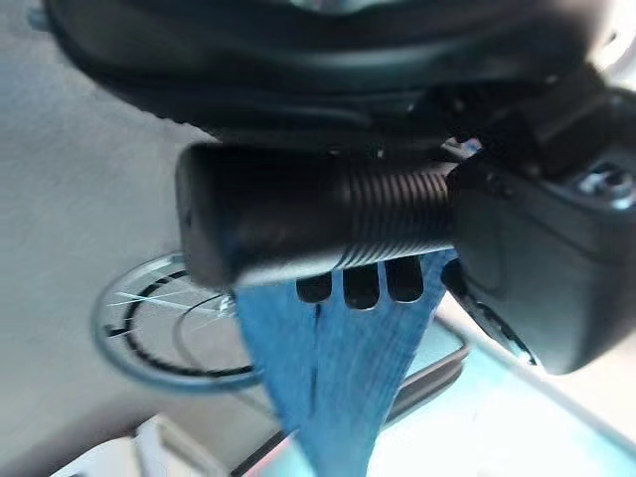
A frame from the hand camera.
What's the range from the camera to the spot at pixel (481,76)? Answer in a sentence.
I'd say 5.2 centimeters.
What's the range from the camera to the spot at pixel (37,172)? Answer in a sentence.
I'd say 58.3 centimeters.
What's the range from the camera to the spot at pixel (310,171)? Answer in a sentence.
I'd say 6.3 centimeters.
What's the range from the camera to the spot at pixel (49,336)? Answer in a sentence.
I'd say 72.0 centimeters.
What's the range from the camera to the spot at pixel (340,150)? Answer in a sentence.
I'd say 6.9 centimeters.
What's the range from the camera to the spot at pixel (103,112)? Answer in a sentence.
I'd say 60.5 centimeters.
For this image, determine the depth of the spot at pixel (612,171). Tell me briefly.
4.6 centimeters or so.
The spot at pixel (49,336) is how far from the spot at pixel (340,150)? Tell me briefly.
About 97.4 centimeters.
